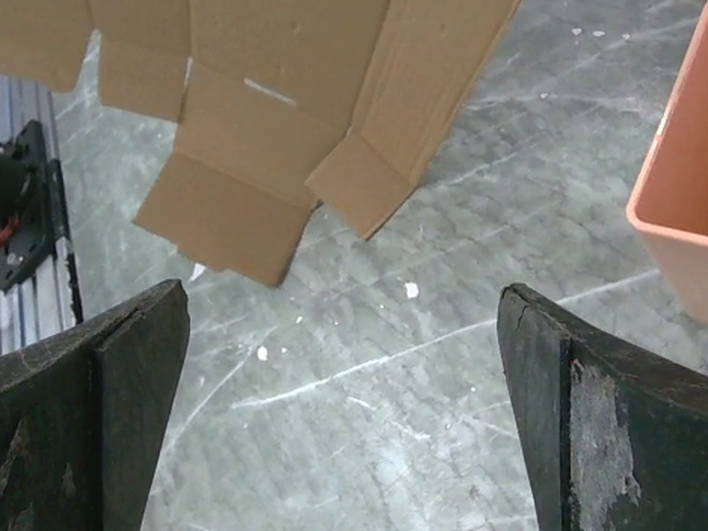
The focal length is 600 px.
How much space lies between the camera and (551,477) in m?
0.104

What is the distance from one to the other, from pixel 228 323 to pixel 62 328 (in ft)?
0.621

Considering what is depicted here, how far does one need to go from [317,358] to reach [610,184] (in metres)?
0.159

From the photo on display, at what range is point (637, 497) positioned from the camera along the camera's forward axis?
7.1 cm

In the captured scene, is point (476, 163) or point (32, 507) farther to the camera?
point (476, 163)

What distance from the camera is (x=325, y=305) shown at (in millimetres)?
309

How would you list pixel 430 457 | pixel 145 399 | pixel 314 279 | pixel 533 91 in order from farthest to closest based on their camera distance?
pixel 314 279, pixel 533 91, pixel 430 457, pixel 145 399

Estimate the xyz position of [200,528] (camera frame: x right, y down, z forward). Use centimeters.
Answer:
(-7.8, 13.3, 31.0)

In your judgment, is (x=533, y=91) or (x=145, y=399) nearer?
(x=145, y=399)

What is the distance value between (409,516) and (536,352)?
0.161 meters

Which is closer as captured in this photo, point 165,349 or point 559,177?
point 165,349

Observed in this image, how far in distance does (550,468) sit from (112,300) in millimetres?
383

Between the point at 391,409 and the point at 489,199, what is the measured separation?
0.341 ft

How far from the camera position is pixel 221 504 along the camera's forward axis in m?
0.306

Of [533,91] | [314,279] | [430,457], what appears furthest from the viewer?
[314,279]

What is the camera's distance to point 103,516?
3.99 inches

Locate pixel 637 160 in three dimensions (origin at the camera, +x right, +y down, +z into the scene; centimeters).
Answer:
(11.5, -4.3, 23.5)

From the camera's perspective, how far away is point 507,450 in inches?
9.09

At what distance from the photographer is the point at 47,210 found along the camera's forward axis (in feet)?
1.731

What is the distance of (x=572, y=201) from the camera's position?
24.6cm

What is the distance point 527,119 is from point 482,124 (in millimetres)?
23

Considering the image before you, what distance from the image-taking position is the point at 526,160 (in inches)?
10.46

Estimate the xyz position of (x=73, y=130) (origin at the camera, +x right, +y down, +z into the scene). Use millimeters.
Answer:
(-274, -132, 573)
